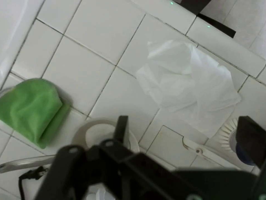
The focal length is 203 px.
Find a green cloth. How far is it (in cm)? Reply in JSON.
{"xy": [31, 108], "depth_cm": 37.2}
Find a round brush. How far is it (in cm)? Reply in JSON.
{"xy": [228, 136], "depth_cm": 38.6}
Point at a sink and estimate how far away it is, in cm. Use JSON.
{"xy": [0, 55], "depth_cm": 38.1}
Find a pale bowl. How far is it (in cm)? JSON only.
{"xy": [135, 141], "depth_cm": 39.8}
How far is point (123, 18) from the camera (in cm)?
37.0
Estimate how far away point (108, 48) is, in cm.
37.8
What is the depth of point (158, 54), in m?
0.317
